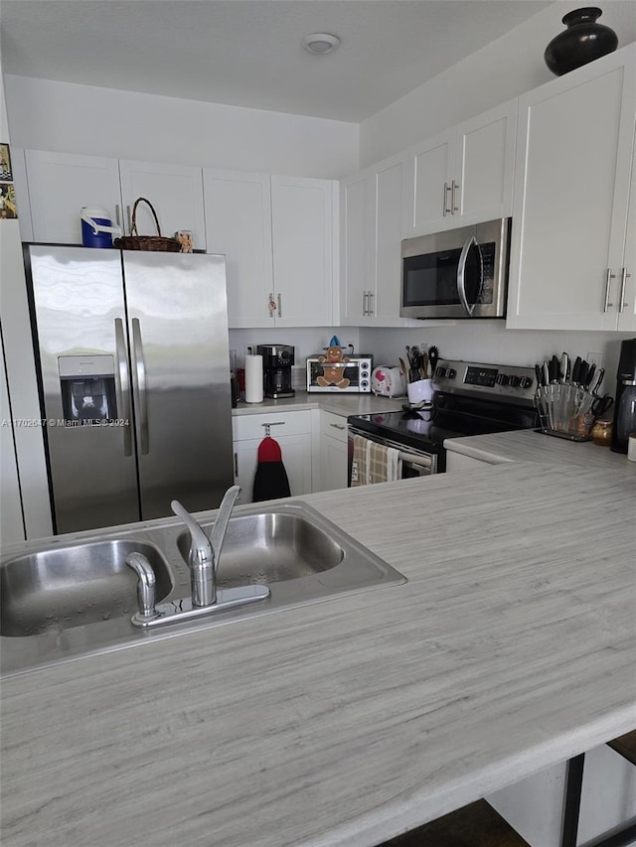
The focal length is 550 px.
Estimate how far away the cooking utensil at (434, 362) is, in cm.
317.2
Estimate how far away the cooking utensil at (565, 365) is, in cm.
231.6
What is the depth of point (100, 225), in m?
2.656
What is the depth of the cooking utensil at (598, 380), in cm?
216.6
